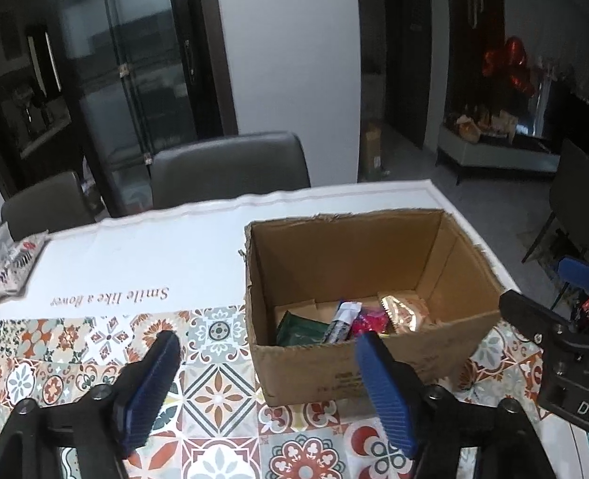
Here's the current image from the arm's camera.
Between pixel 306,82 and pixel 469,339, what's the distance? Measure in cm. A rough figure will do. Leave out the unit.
125
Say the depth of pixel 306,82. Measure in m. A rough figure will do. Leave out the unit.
1.17
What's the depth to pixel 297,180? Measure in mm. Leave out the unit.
665
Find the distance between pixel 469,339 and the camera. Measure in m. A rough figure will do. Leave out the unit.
0.22
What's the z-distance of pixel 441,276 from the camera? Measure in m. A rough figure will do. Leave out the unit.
0.33
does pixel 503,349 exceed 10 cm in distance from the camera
yes
